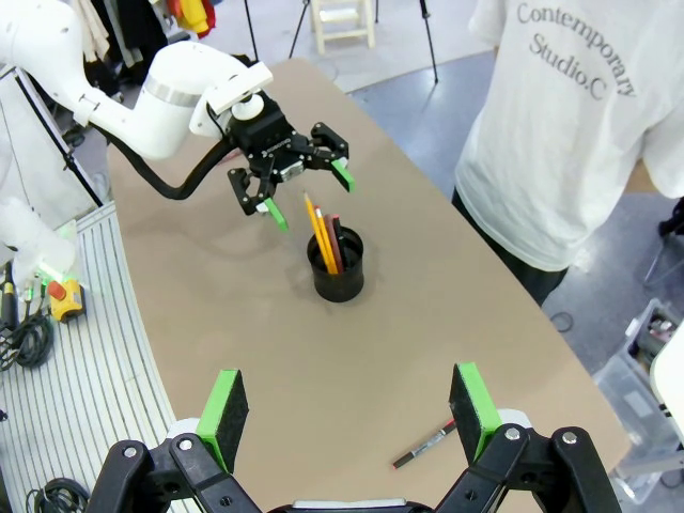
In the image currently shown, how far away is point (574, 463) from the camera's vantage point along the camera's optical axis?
75mm

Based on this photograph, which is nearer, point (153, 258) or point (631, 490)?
point (153, 258)

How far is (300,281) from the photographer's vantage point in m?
0.645

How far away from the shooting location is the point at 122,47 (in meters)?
1.419

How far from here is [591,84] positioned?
0.434 meters

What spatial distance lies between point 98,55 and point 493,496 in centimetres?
207.5

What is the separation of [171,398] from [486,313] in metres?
0.526

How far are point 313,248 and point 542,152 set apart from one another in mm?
418

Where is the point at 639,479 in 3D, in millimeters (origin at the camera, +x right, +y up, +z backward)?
(1251, -894, -1100)

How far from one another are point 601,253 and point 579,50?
5.260 feet

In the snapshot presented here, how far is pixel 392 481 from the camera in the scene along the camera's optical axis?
0.483m

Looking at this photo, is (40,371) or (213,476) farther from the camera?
(40,371)

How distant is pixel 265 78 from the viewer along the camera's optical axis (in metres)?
0.398

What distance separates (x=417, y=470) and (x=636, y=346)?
140.6 cm

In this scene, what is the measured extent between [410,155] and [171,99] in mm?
1725

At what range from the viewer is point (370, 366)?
569 millimetres

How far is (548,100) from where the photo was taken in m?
0.516

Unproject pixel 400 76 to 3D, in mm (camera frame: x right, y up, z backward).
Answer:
(396, 1297, -2414)

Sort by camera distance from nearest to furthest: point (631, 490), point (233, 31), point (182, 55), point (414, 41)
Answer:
point (182, 55), point (631, 490), point (414, 41), point (233, 31)

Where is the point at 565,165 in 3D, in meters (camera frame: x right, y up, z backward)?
(0.373, 0.169, -0.558)

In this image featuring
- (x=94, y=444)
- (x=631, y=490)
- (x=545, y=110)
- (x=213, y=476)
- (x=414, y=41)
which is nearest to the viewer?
(x=213, y=476)

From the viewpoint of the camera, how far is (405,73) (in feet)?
7.956
